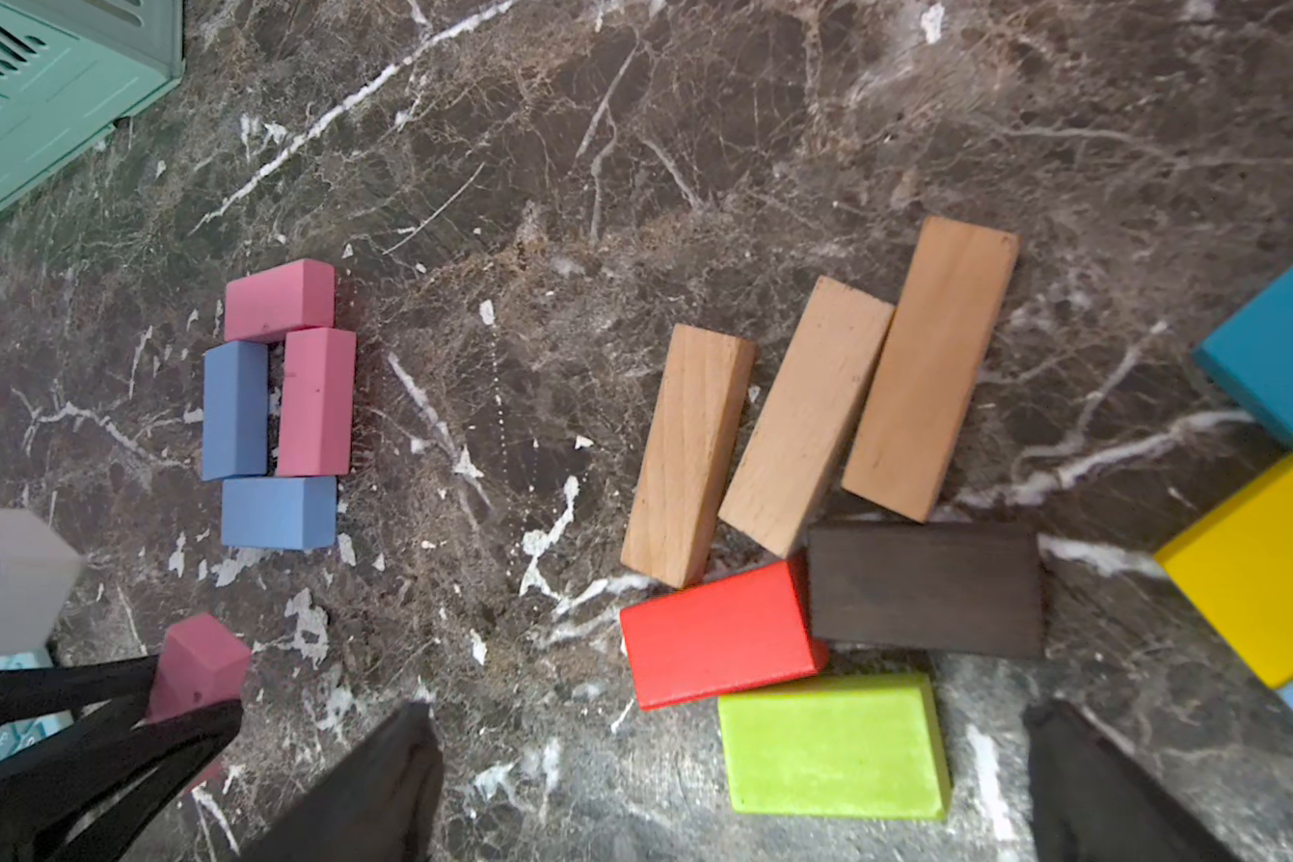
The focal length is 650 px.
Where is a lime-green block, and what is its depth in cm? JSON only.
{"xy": [828, 744], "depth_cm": 17.8}
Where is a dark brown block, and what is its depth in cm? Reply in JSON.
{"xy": [931, 588], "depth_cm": 17.0}
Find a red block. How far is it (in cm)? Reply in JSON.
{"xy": [713, 640], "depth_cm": 19.4}
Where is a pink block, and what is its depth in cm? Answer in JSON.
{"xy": [282, 299], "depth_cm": 29.8}
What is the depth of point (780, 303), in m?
0.210
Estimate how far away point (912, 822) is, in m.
0.182
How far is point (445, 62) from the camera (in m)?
0.289
